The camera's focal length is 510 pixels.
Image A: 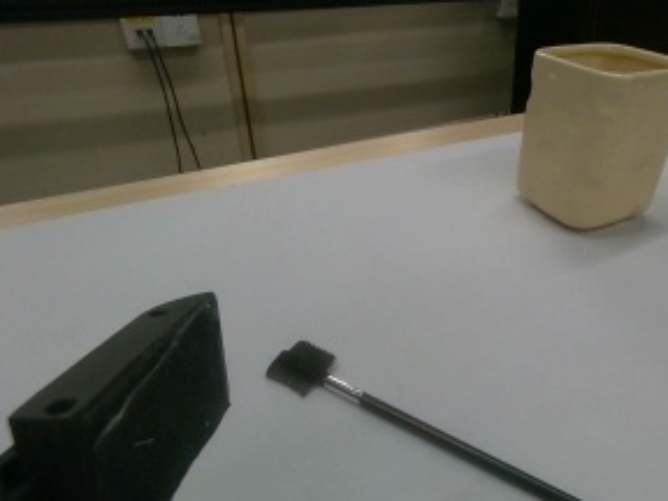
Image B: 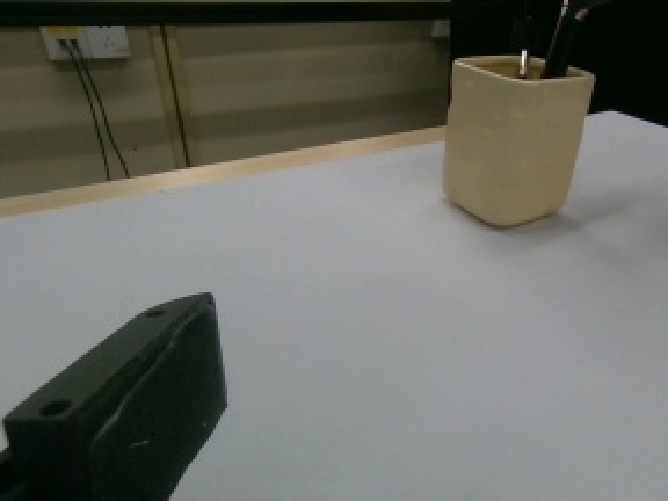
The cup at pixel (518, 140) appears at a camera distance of 338 mm.
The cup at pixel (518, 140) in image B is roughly 95 mm across.
